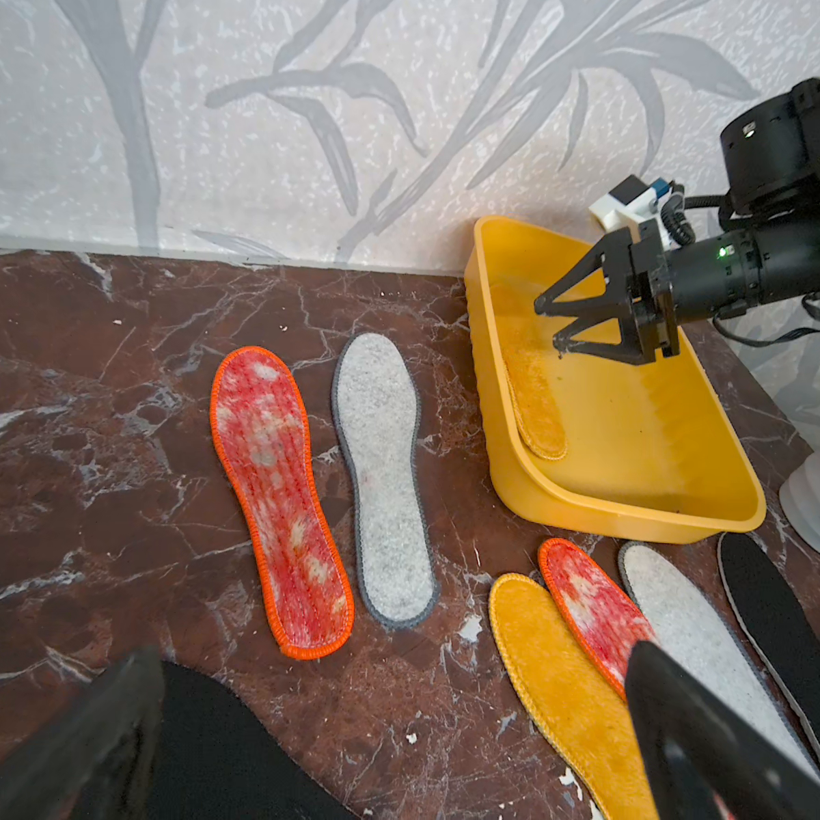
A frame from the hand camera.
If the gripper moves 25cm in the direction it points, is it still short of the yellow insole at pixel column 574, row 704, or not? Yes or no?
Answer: no
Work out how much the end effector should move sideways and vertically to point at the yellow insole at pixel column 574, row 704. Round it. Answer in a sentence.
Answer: Lining up the fingers on the yellow insole at pixel column 574, row 704 means moving them 12cm to the right and 22cm down.
